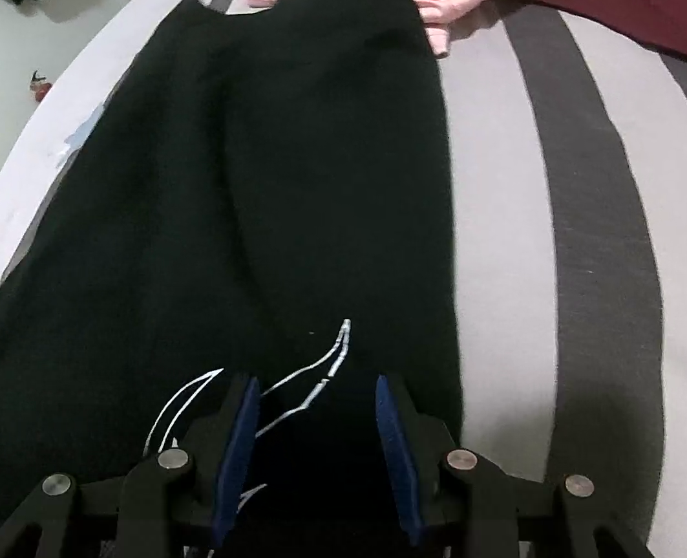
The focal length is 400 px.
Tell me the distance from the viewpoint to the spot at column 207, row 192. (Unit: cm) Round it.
approximately 17 cm
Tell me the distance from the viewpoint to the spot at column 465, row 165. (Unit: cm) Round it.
approximately 15 cm
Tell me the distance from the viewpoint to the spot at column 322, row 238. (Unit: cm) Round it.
approximately 15 cm
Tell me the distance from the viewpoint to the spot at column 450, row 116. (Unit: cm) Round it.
approximately 17 cm
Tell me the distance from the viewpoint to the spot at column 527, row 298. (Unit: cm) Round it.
approximately 12 cm
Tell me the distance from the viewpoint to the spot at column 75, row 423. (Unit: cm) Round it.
approximately 13 cm
